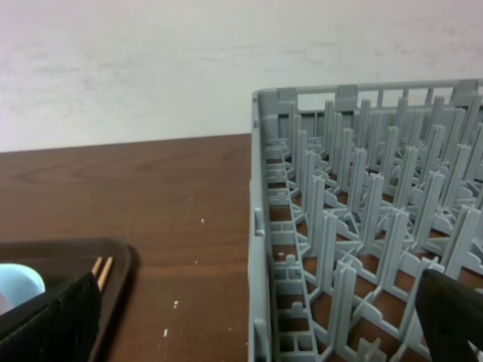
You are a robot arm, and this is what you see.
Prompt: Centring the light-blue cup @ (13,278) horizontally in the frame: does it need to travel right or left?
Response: Right

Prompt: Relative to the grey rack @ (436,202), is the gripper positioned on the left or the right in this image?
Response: Left

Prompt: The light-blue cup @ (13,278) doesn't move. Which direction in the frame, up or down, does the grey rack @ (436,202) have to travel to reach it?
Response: Down

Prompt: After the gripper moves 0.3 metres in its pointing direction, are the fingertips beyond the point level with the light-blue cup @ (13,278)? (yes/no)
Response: Yes

